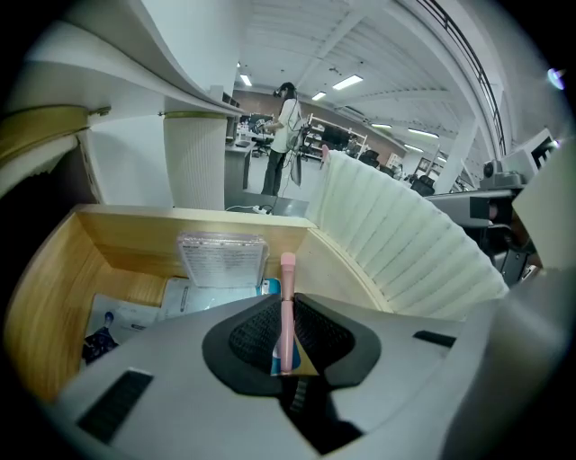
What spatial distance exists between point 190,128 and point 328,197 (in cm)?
58.9

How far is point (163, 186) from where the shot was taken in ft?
2.423

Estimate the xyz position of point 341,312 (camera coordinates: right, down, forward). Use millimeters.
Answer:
(32, 49, 67)

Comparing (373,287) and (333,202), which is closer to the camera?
(373,287)

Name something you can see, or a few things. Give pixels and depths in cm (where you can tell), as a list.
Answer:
- clear plastic box (223,259)
- slim pink stick (288,277): 12.8 cm
- open drawer (135,234)

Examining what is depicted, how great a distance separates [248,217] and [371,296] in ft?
0.403

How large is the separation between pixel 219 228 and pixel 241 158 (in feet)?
4.817

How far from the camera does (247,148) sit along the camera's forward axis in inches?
55.50

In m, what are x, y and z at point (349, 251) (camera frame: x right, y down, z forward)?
(0.059, 0.022, 0.117)

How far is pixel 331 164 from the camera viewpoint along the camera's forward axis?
110 mm

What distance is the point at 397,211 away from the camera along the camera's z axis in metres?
0.080

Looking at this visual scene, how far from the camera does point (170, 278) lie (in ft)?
0.454

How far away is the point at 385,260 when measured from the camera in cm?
9.0

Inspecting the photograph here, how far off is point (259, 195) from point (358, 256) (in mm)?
1491

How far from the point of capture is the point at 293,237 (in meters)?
0.139

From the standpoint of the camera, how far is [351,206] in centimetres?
10.8

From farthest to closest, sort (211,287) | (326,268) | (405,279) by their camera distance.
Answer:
(211,287) → (326,268) → (405,279)

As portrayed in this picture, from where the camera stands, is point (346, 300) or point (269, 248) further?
point (269, 248)
